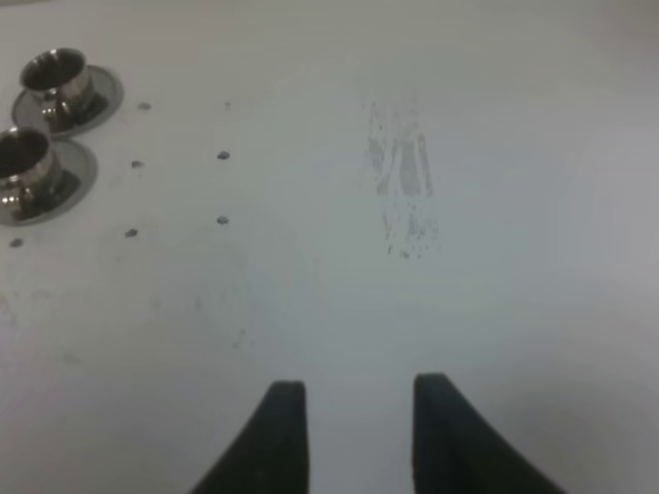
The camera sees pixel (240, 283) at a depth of 0.449 metres.
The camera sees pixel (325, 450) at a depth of 0.369 metres.
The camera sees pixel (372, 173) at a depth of 0.503 metres.
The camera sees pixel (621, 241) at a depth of 0.438 metres.
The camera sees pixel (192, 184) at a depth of 0.514 metres.
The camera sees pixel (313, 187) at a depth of 0.500 metres.
